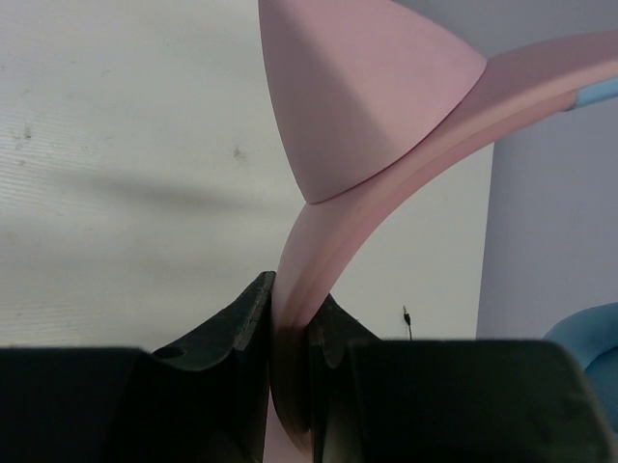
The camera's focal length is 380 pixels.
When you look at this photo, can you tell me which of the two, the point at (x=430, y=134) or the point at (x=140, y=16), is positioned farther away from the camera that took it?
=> the point at (x=140, y=16)
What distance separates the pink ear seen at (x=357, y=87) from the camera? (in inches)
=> 3.6 in
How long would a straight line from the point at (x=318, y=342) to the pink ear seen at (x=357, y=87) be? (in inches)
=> 2.4 in
